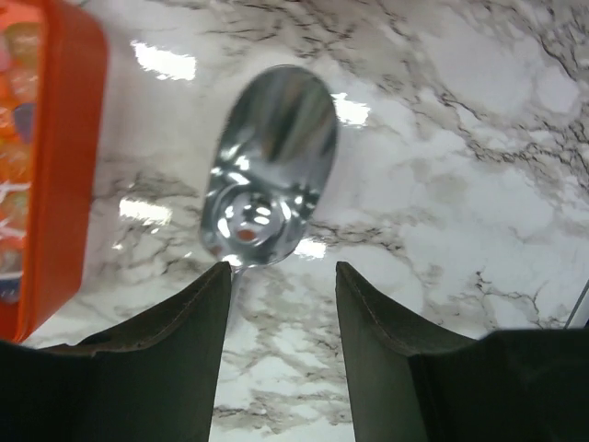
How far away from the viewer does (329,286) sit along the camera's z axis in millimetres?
255

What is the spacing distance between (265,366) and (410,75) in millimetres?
223

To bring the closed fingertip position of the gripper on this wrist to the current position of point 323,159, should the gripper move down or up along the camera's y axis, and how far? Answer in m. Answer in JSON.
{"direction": "up", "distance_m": 0.051}

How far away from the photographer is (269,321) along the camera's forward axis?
0.26m

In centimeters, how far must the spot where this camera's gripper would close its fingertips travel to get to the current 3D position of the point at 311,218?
9.5

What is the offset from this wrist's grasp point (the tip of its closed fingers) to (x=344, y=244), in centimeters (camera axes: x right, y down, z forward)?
(3.9, -0.5, 9.8)

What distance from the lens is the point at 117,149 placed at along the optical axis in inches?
8.59

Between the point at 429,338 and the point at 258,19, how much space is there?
20.0 cm

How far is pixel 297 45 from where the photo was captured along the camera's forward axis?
211 mm

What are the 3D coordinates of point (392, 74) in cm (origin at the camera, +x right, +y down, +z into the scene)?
(5.8, -9.1, 22.0)

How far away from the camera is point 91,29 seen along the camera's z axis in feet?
0.60

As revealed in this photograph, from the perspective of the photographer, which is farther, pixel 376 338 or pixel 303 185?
pixel 303 185

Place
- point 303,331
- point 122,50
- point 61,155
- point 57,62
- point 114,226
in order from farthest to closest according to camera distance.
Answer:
point 303,331 → point 114,226 → point 122,50 → point 61,155 → point 57,62

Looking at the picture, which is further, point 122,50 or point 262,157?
point 122,50

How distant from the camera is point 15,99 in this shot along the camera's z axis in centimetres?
19.9

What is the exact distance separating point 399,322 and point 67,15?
7.41 inches

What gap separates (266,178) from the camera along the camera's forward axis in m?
0.18

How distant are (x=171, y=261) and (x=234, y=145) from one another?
10.8cm

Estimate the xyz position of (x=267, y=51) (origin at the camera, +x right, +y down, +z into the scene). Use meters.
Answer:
(-0.017, -0.101, 0.211)

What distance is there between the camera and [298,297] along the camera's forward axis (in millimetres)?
255

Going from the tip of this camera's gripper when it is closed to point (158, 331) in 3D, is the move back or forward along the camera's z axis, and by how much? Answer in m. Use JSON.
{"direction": "back", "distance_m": 0.070}

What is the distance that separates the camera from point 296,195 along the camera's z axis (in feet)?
0.63

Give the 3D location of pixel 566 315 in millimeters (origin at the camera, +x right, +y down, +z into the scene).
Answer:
(210, 72, 278)

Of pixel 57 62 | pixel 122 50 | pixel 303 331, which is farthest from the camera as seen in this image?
pixel 303 331

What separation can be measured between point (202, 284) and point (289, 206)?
88 millimetres

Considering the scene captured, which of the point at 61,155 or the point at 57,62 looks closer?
the point at 57,62

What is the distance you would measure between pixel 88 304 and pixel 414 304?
0.23 meters
